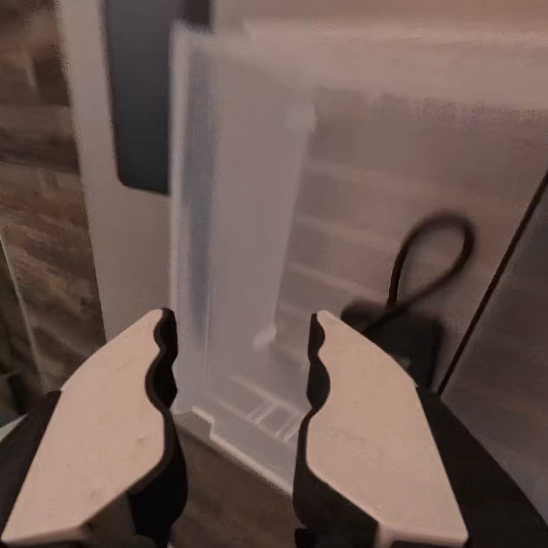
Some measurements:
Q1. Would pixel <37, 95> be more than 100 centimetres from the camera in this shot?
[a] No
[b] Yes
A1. [b] Yes

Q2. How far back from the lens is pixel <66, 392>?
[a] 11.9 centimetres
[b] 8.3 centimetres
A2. [b] 8.3 centimetres

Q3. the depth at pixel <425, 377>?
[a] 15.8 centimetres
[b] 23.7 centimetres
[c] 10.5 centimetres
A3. [b] 23.7 centimetres

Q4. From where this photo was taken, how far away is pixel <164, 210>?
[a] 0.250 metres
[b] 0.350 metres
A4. [b] 0.350 metres

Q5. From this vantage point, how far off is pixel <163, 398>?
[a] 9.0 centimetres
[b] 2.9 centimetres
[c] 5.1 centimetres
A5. [a] 9.0 centimetres

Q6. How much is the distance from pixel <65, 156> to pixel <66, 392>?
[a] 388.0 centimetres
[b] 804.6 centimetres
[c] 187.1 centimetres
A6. [c] 187.1 centimetres

